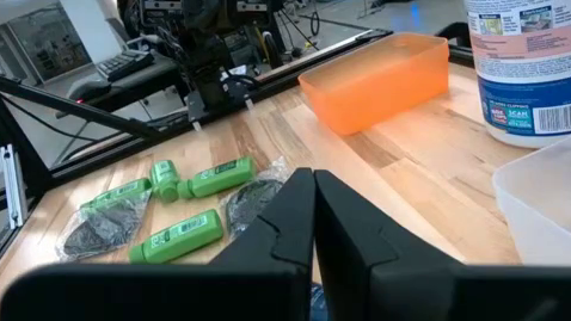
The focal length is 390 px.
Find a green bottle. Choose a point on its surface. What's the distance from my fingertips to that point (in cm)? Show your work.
Where the fingertips would meet: at (313, 185), depth ≈ 10.9 cm
Green bottle: at (197, 230), depth ≈ 39.0 cm
Ahead = object depth - fingertip depth = 39.0 - 10.9 = 28.1 cm
Right of the fingertips ≈ -8.9 cm
Down from the fingertips ≈ 9.4 cm
Straight-line distance = sqrt(ahead^2 + right^2 + down^2) = sqrt(28.1^2 + (-8.9)^2 + 9.4^2) = 30.9 cm
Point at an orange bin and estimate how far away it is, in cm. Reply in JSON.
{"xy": [386, 76], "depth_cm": 47.1}
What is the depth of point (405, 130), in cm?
47.1
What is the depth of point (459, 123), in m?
0.44
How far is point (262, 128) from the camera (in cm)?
63.6
